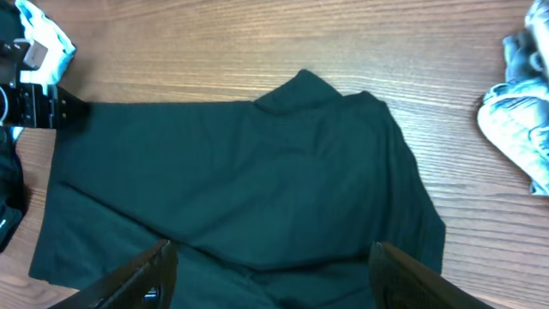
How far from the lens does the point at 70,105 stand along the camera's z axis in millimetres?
452

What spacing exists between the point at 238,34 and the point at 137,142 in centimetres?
24.2

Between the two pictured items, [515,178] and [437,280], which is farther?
[515,178]

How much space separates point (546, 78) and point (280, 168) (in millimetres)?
296

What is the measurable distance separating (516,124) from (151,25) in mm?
550

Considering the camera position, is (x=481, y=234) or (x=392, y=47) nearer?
(x=481, y=234)

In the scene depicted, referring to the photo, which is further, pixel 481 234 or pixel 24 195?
pixel 24 195

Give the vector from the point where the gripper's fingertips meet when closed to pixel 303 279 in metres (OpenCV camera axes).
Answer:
(0.040, 0.125, 0.258)

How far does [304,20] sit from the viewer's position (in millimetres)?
407

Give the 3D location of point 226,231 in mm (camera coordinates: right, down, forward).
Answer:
(-63, 110, 392)

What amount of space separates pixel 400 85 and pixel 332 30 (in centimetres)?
12.3

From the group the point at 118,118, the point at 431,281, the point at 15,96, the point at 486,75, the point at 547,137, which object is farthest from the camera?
the point at 118,118

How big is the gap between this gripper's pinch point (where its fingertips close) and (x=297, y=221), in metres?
0.278

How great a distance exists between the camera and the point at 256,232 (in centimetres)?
37.9

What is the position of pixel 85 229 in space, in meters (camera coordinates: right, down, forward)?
(-0.314, 0.128, 0.465)

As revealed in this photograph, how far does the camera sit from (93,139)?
1.601 ft

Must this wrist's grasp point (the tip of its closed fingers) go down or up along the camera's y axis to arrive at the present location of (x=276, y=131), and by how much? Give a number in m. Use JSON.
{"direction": "up", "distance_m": 0.065}

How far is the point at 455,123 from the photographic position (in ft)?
1.094

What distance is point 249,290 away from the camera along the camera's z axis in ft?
1.220

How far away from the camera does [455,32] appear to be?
1.134 feet

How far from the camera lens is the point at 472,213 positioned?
0.318 metres

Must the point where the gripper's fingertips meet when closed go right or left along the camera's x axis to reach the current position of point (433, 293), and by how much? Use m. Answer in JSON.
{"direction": "right", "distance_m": 0.035}

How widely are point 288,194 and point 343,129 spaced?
4.42 inches

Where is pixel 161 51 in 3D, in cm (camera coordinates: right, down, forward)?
(-18.9, -17.5, 47.4)

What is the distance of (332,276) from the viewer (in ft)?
1.126

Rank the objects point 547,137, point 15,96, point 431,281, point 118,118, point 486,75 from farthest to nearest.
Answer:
point 118,118 → point 15,96 → point 486,75 → point 547,137 → point 431,281

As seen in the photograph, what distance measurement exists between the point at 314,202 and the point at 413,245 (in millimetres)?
125
